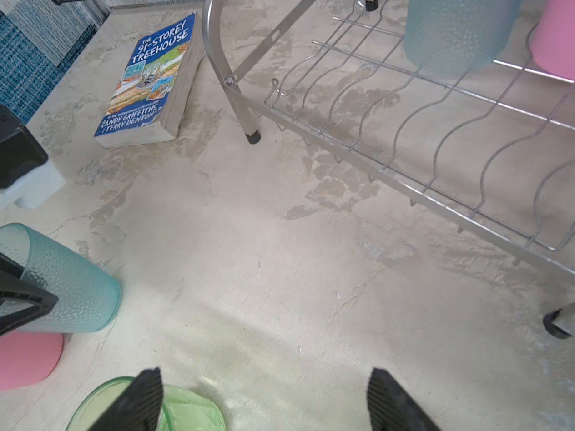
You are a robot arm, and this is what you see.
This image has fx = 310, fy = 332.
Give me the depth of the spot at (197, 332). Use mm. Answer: 284 mm
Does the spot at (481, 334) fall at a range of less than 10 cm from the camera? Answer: nope
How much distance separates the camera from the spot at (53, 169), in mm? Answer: 174 mm
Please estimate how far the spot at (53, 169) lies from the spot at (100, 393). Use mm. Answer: 136 mm
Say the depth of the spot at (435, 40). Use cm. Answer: 25.7 cm
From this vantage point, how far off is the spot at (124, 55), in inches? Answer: 21.4 in
